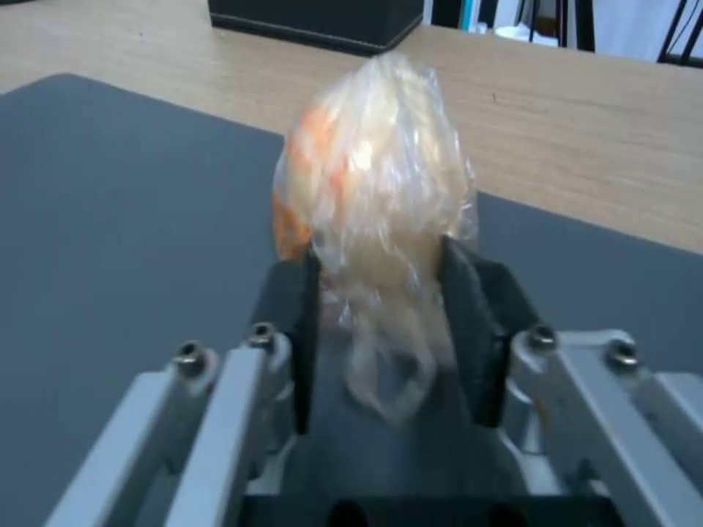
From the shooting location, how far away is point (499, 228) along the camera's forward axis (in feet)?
0.539

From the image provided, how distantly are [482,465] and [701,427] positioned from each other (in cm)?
5.2

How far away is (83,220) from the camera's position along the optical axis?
0.548 feet

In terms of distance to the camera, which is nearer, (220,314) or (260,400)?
(260,400)

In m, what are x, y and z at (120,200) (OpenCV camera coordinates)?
(-0.116, -0.024, 0.177)

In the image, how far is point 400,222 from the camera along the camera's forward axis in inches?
4.48

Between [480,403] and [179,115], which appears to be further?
[179,115]

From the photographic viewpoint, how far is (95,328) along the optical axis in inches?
5.05

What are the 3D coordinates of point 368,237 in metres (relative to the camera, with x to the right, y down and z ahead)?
(0.006, -0.006, 0.113)

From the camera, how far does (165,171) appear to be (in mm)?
194

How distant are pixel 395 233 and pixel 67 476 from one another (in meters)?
0.107

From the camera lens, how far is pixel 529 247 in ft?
0.510

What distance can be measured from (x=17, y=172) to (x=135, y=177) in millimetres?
66

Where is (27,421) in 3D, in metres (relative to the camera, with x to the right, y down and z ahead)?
(-0.098, 0.036, 0.107)

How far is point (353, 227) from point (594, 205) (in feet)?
0.455

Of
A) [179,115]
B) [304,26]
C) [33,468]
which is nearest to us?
[33,468]

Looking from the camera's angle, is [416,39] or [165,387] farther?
[416,39]

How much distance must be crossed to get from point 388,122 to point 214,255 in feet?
0.276

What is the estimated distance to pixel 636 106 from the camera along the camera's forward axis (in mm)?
256

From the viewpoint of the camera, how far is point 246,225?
0.541ft

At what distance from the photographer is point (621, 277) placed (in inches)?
5.69

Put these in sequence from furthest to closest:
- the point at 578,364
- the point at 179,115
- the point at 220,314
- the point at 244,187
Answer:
1. the point at 179,115
2. the point at 244,187
3. the point at 220,314
4. the point at 578,364

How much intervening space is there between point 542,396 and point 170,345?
0.114 m
